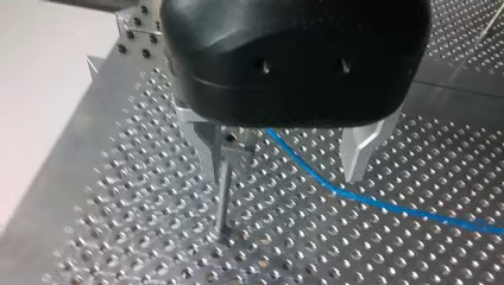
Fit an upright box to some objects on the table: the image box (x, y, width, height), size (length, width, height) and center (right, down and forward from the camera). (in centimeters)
- gray metal rod: [216, 160, 16, 74], [0.9, 0.5, 10.4], [-2.2, 4.8, 27.2] cm

